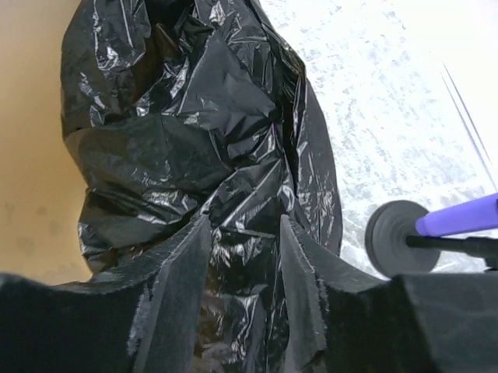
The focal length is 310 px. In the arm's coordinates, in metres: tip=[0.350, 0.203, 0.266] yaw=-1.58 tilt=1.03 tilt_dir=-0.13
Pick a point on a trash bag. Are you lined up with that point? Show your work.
Trash bag: at (192, 116)
Where the gripper would land, going straight down: (243, 222)
Error right in the picture ≈ -0.025 m
Error up in the picture ≈ 0.049 m
Picture right, in the arm's axes = (cos(yaw), sin(yaw)) = (cos(-1.58), sin(-1.58)) = (-0.009, -1.000)
Picture up, in the arm's axes = (-sin(yaw), cos(yaw)) = (1.000, -0.009)
Move = error right × picture right + error up × picture up = -0.025 × (-0.009, -1.000) + 0.049 × (1.000, -0.009) = (0.049, 0.025) m
Goal = tip + move = (0.350, 0.203) + (0.049, 0.025) = (0.399, 0.228) m
Length of the move = √(0.049² + 0.025²) = 0.055 m
Lined up (within 0.02 m)? 0.055 ≥ 0.02, so no
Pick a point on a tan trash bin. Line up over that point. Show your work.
Tan trash bin: at (42, 189)
Where the gripper would land, going straight down: (243, 222)
Error right in the picture ≈ -0.170 m
Error up in the picture ≈ 0.032 m
Picture right, in the arm's axes = (cos(yaw), sin(yaw)) = (cos(-1.58), sin(-1.58)) = (-0.009, -1.000)
Picture up, in the arm's axes = (-sin(yaw), cos(yaw)) = (1.000, -0.009)
Move = error right × picture right + error up × picture up = -0.170 × (-0.009, -1.000) + 0.032 × (1.000, -0.009) = (0.034, 0.170) m
Goal = tip + move = (0.350, 0.203) + (0.034, 0.170) = (0.384, 0.373) m
Length of the move = √(0.034² + 0.170²) = 0.173 m
Already lined up (within 0.02 m)? 0.173 ≥ 0.02, so no
